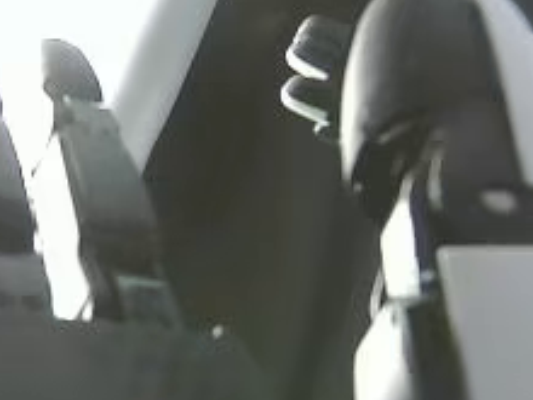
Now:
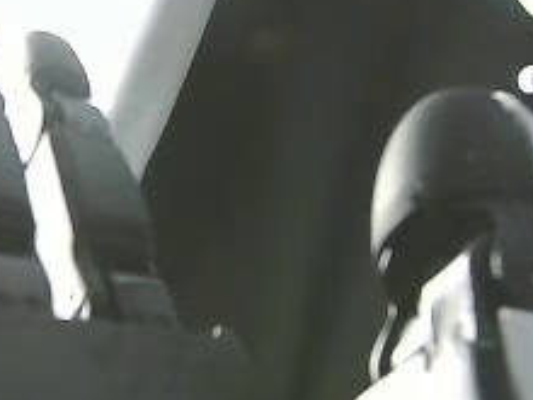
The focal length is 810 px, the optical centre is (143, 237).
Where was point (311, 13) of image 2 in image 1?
out of view
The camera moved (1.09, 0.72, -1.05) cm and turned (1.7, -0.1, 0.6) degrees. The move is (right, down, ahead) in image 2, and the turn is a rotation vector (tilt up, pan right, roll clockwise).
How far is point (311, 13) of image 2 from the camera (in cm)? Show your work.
Same point in image 1: out of view, so can't triangulate
Depth ≈ 101.1 cm
